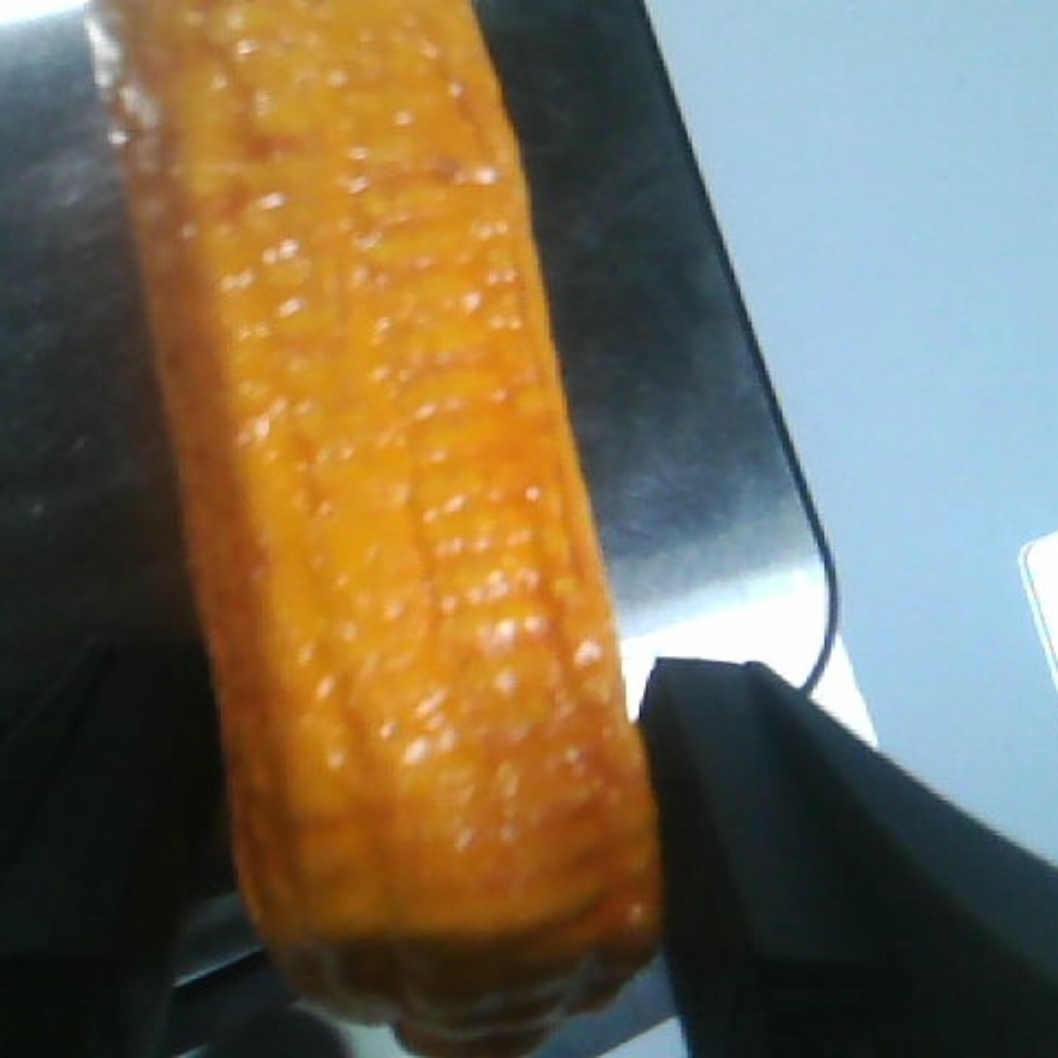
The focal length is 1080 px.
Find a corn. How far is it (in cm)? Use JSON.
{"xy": [441, 783], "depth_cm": 8.9}
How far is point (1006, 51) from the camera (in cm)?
23.0
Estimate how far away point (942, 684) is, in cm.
21.1
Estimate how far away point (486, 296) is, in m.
0.105
